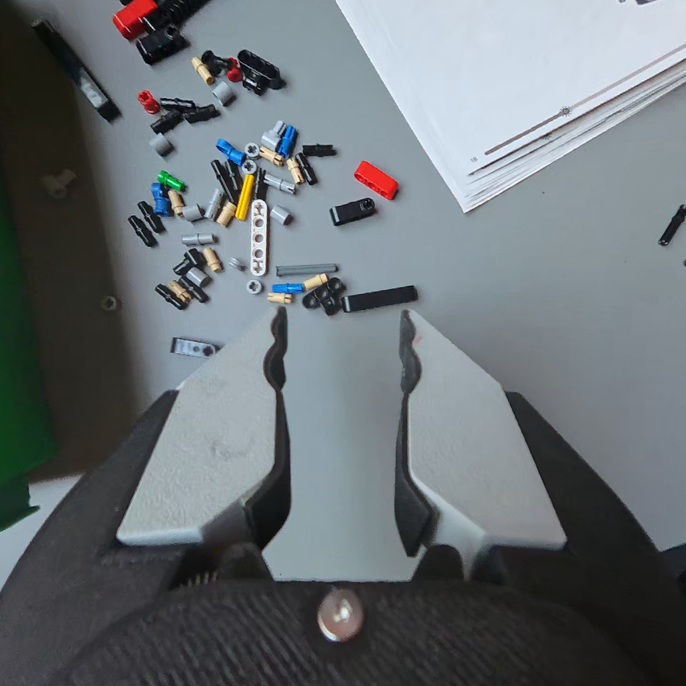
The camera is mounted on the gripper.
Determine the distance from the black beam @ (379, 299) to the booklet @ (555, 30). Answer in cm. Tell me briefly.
Straight-line distance, the black beam @ (379, 299) to the booklet @ (555, 30): 17.4 centimeters.
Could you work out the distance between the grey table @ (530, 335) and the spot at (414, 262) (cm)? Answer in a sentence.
The distance separating the grey table @ (530, 335) and the spot at (414, 262) is roughly 7.6 centimeters.
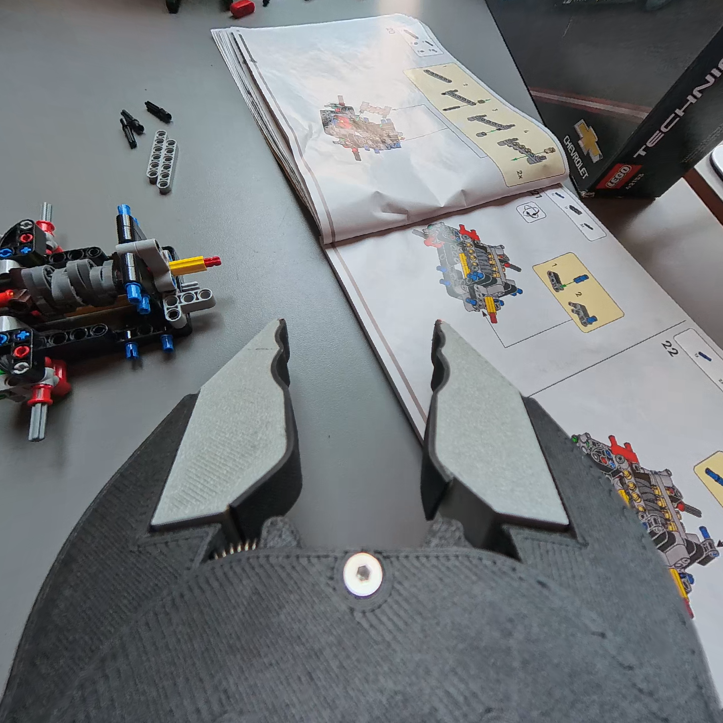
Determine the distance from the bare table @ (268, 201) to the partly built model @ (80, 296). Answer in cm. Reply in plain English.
Straight-line distance, the bare table @ (268, 201) to the partly built model @ (80, 296): 12.1 centimeters.
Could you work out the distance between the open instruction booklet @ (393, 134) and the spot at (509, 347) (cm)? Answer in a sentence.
The distance separating the open instruction booklet @ (393, 134) and the spot at (509, 347) is roughly 18.3 centimeters.
